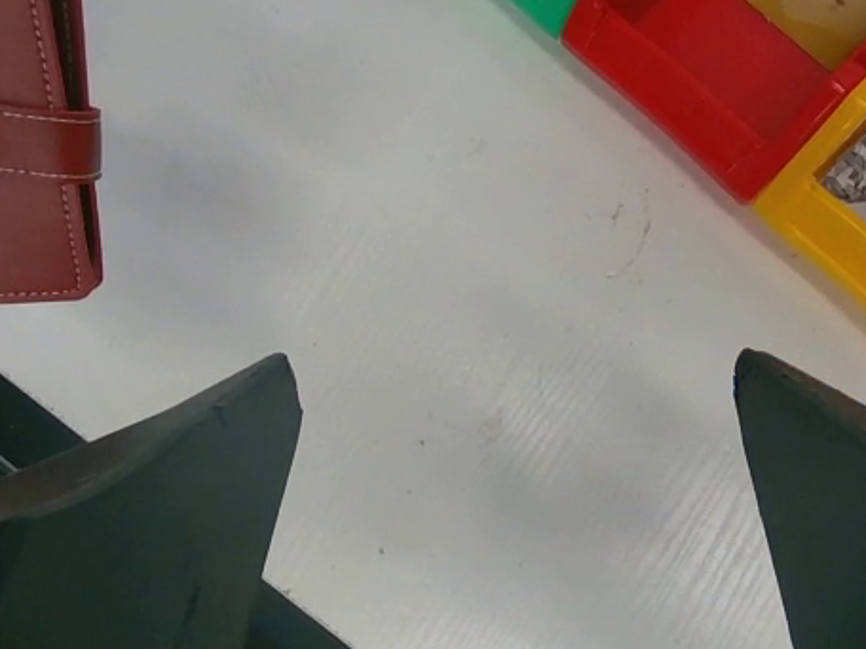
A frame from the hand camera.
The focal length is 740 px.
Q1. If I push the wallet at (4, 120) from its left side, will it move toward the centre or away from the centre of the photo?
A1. toward the centre

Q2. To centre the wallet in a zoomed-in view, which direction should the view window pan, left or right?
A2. left

